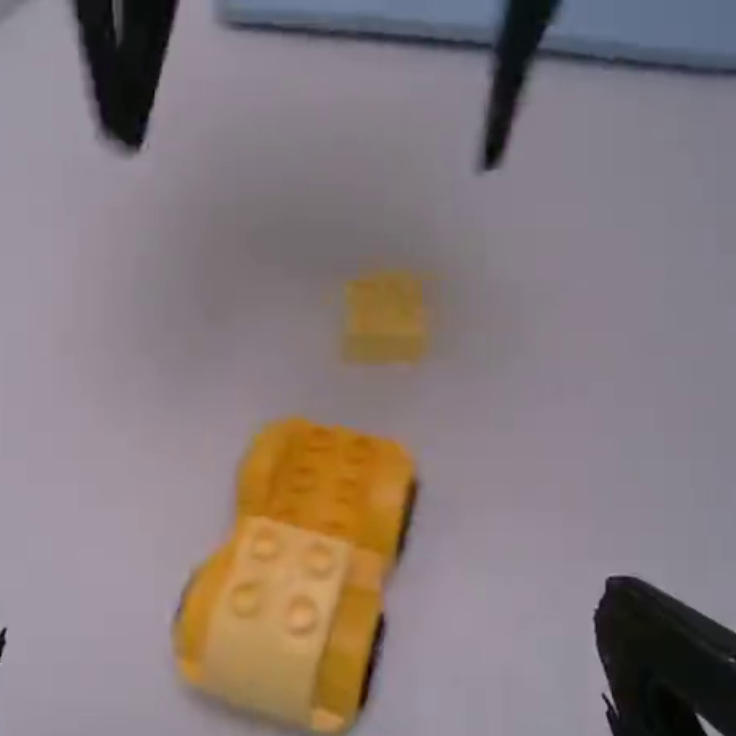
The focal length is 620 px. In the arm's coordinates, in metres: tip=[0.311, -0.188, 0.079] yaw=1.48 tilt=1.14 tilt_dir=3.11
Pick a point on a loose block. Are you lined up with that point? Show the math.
Loose block: at (386, 316)
Going straight down, the gripper lands at: (345, 728)
Offset right in the image ~ 0.025 m
Offset up in the image ~ 0.153 m
Image right, in the arm's axes = (cos(yaw), sin(yaw)) = (cos(1.48), sin(1.48)) = (0.091, 0.996)
Image up, in the arm's axes = (-sin(yaw), cos(yaw)) = (-0.996, 0.091)
Move = offset right * image right + offset up * image up = 0.025 * (0.091, 0.996) + 0.153 * (-0.996, 0.091) = (-0.150, 0.039) m
New position = tip + move = (0.311, -0.188) + (-0.150, 0.039) = (0.161, -0.149) m
Length of the move = sqrt((-0.150)**2 + 0.039**2) = 0.155 m
Lined up (within 0.02 m)? 0.155 >= 0.02, so no
